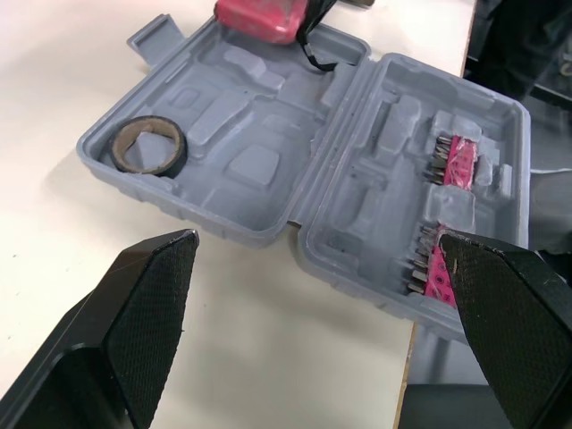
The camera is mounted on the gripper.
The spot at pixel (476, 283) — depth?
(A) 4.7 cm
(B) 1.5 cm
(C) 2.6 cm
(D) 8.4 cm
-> D
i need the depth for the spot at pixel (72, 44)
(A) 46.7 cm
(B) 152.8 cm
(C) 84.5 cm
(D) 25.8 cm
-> D
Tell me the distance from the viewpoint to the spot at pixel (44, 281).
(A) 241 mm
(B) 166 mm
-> B
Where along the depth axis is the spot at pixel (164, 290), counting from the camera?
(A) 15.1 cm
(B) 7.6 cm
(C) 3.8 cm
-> B
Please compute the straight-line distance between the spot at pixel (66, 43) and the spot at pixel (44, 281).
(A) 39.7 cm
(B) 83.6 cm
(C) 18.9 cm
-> C
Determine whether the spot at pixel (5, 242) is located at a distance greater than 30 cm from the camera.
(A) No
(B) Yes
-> A
